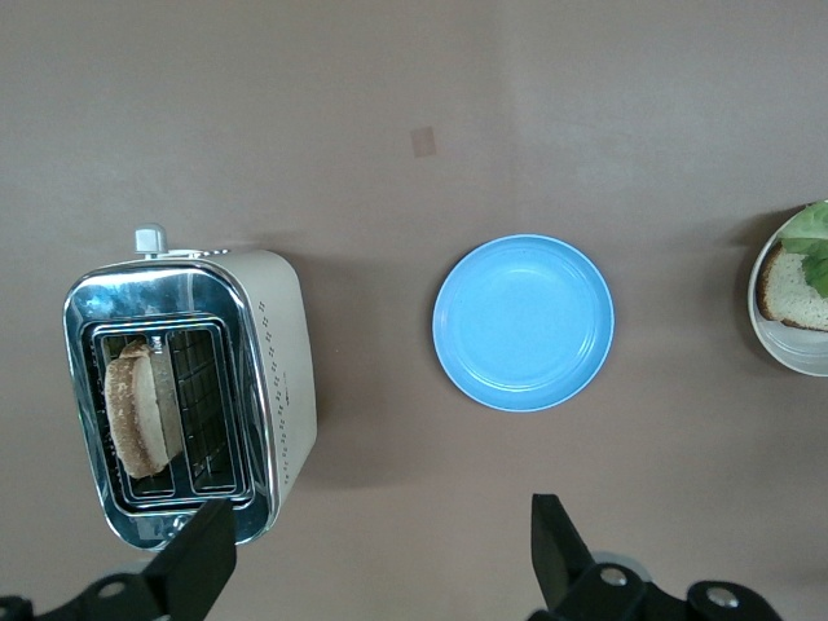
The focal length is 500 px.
Question: Not the length, the width: how wide is the blue plate at [524, 317]? No need to be exact.
Answer: Approximately 0.20 metres.

Question: Which of the two, the blue plate at [524, 317] or the toaster at [216, 317], is further from the camera?
Answer: The blue plate.

Question: Estimate the camera's range to the bread slice at [789, 300]. No need to be exact.
Answer: Approximately 0.55 metres.

